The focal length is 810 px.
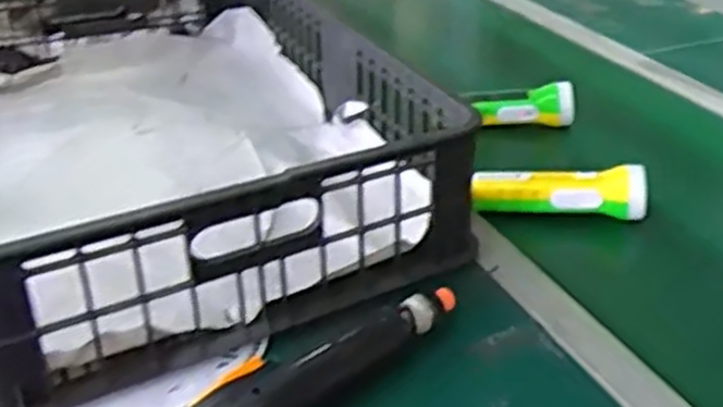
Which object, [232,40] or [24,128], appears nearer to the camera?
[24,128]

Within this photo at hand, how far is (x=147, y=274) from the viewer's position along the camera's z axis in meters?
0.598

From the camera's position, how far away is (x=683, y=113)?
4.651ft

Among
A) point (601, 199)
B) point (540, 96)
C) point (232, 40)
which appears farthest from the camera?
point (232, 40)

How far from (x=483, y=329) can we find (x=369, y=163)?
160 millimetres

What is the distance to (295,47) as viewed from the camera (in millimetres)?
1072

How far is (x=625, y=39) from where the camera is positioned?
1328 millimetres

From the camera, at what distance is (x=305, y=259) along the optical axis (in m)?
0.660

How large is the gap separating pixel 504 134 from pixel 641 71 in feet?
1.022

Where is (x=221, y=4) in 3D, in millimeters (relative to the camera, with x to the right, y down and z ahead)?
(-190, -281, 1155)

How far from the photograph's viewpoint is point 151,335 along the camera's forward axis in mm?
633

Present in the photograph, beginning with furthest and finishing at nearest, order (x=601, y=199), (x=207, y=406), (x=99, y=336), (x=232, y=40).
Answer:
(x=232, y=40) → (x=601, y=199) → (x=99, y=336) → (x=207, y=406)

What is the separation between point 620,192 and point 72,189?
0.548 metres

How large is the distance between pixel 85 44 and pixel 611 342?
77.3 centimetres

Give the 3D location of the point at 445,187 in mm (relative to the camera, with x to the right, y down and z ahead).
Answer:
(73, -14, 675)

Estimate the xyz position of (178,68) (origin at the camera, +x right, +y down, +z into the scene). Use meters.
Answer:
(-0.236, -0.184, 1.118)

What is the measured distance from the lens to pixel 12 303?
564 millimetres

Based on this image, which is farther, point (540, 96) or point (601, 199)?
point (540, 96)

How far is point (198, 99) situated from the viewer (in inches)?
41.81

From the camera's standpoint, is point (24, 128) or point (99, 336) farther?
point (24, 128)

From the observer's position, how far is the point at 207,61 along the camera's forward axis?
1.135 metres

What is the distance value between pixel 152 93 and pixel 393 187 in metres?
0.514

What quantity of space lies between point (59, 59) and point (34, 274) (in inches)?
23.47
